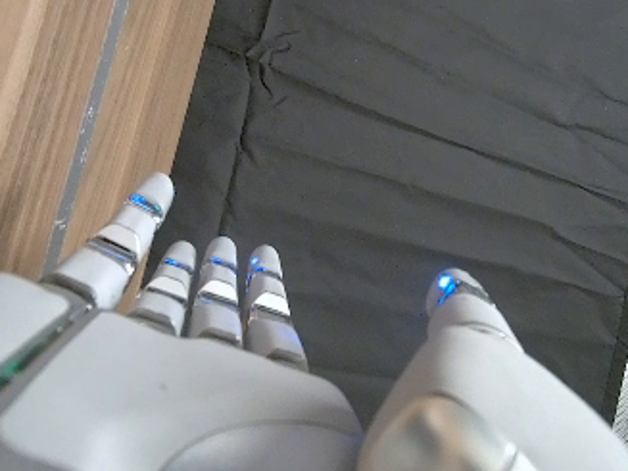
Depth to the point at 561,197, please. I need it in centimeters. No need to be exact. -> 78cm
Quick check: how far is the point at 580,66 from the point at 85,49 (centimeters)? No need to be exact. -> 84cm
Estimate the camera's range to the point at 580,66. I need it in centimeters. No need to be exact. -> 78cm
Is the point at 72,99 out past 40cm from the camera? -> No
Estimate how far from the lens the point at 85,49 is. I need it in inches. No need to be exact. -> 9in
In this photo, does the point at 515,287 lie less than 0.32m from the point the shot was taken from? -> No
